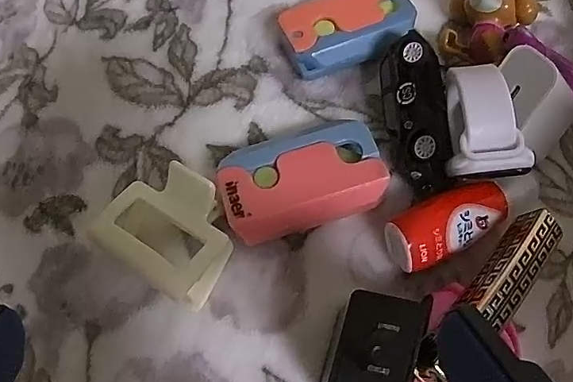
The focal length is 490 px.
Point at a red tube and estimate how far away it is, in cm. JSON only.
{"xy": [449, 235], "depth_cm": 17.7}
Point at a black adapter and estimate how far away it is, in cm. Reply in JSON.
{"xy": [378, 350], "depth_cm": 13.6}
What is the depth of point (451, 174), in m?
0.173
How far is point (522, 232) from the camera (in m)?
0.162
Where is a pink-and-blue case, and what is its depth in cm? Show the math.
Pixel: (302, 191)
Endpoints: (221, 206), (380, 155)
Size in pixels = √((380 - 221)² + (206 - 155)²) = 167 px
Real size ≈ 6.9 cm
Depth = focal length · real size / size in pixels = 490 · 6.9 / 167 = 20.2 cm
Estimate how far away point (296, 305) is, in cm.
19.5
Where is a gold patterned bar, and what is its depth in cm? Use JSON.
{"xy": [517, 267], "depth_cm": 15.3}
